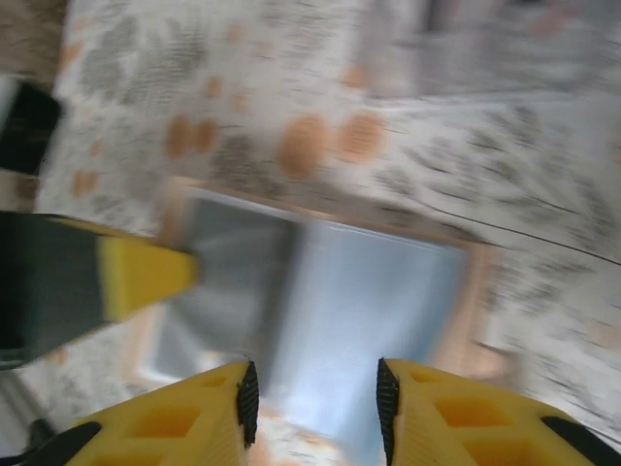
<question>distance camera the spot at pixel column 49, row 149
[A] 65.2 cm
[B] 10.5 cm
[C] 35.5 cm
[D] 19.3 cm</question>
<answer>[D]</answer>
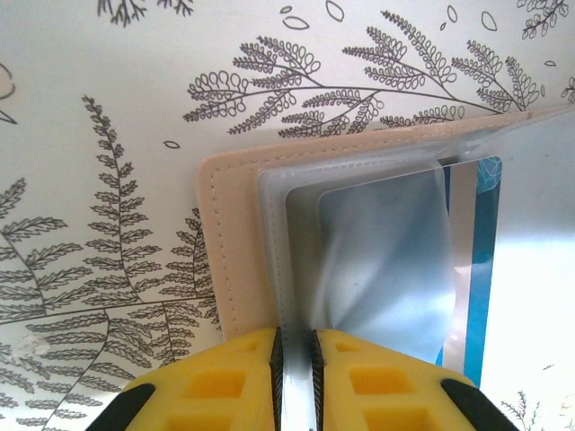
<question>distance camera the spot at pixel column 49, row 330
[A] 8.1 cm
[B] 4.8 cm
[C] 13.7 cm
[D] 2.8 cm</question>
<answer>[A]</answer>
